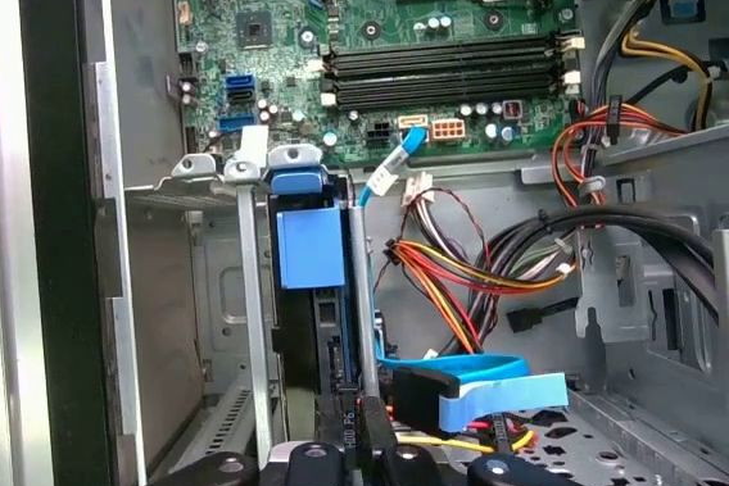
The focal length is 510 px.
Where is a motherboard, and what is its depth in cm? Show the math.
Position in the image: (336, 26)
Edges: (177, 35), (570, 35)
Size in pixels = 570 - 177 = 393 px
Actual size ≈ 23.7 cm
Depth = focal length · actual size / size in pixels = 510 · 23.7 / 393 = 30.8 cm
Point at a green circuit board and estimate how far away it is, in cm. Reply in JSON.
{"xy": [248, 30], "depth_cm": 31.5}
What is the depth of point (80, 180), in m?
0.158
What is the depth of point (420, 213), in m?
0.301
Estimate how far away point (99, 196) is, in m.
0.162
